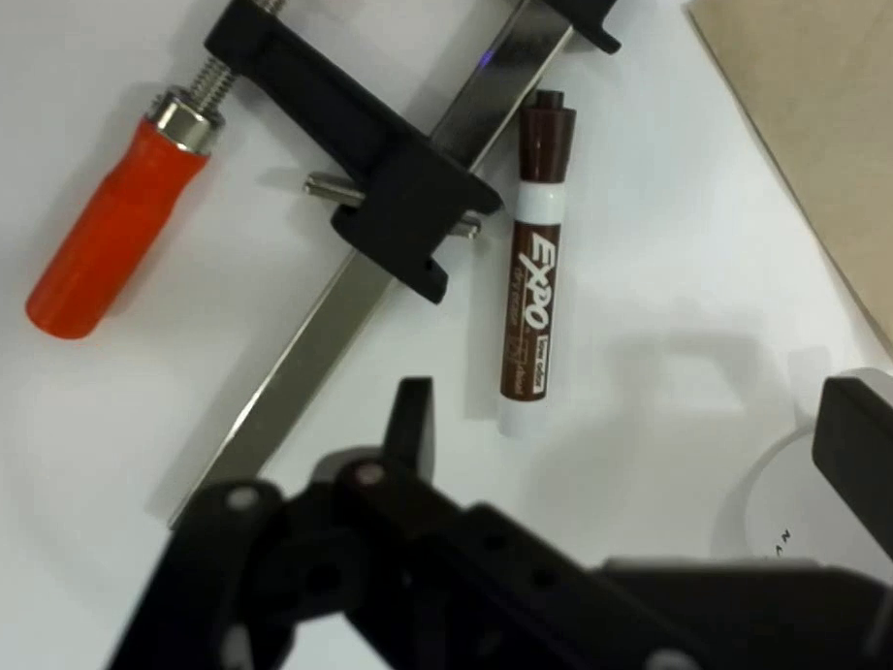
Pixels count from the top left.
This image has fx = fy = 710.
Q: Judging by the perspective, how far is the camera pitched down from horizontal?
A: 69°.
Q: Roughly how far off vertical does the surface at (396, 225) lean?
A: 84°.
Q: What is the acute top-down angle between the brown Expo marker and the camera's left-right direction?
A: 87°.
